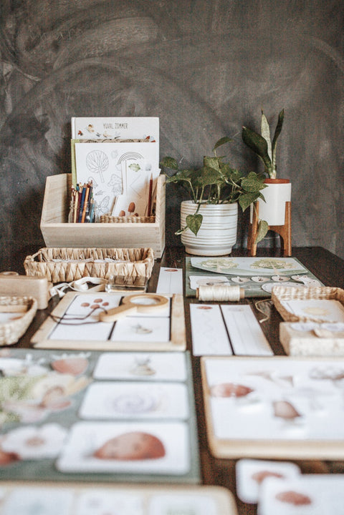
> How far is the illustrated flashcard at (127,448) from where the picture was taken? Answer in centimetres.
88 centimetres
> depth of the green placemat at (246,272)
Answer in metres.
1.60 metres
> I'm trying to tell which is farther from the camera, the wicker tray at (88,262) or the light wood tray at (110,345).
the wicker tray
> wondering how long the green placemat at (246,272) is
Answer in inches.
13 inches
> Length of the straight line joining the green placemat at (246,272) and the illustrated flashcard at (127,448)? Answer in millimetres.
782 millimetres
